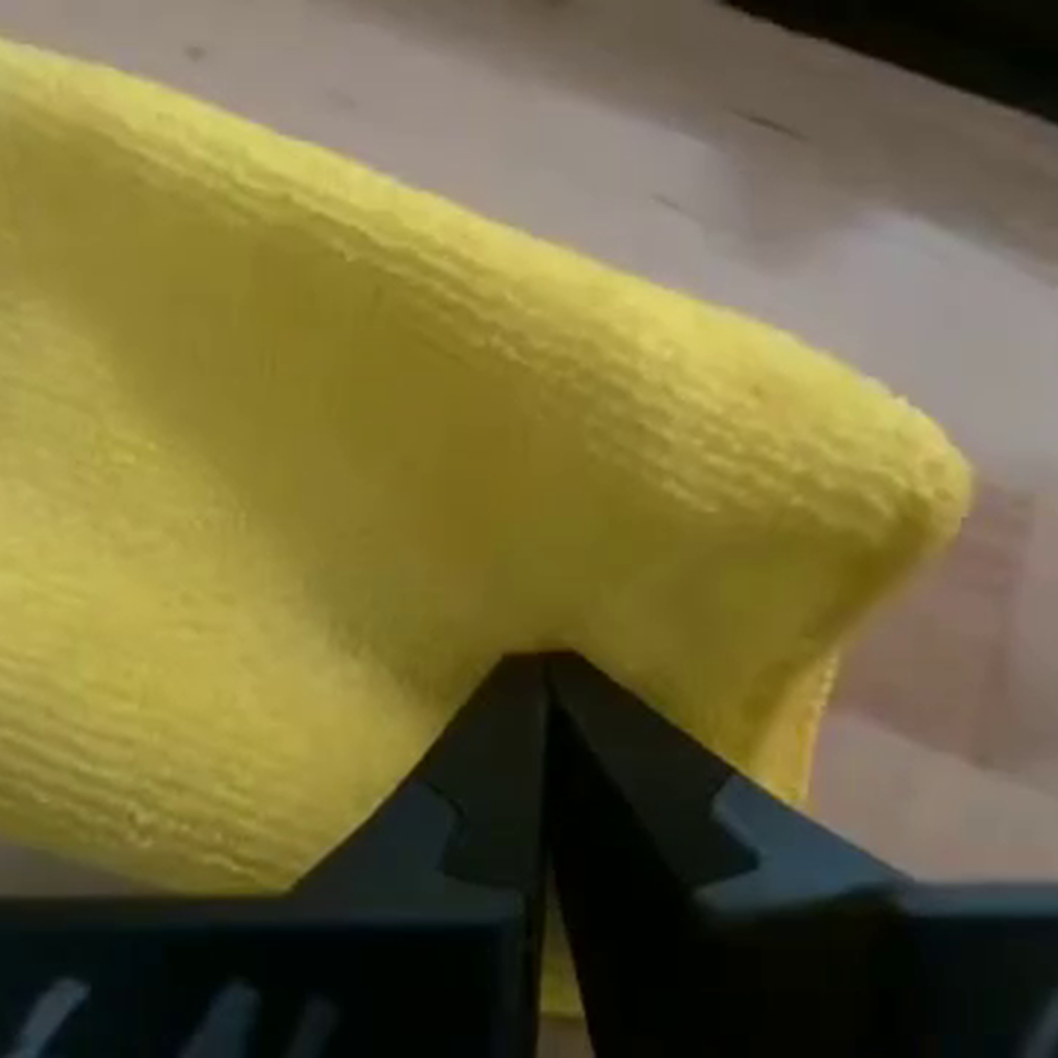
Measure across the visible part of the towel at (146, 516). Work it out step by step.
Physical size: about 8.2 cm
Endpoints: (38, 842), (274, 137)
Apparent size = sqrt((274 - 38)^2 + (842 - 137)^2) = 743 px
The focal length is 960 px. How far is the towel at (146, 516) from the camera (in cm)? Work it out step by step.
Distance from the camera = focal length * physical size / apparent size = 960 * 8.2 / 743 = 10.6 cm
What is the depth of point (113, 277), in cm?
11.3
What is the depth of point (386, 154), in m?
0.135
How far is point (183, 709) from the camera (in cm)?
10.4
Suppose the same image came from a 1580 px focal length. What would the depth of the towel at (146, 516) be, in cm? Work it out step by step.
Distance from the camera = focal length * physical size / apparent size = 1580 * 8.2 / 743 = 17.4 cm
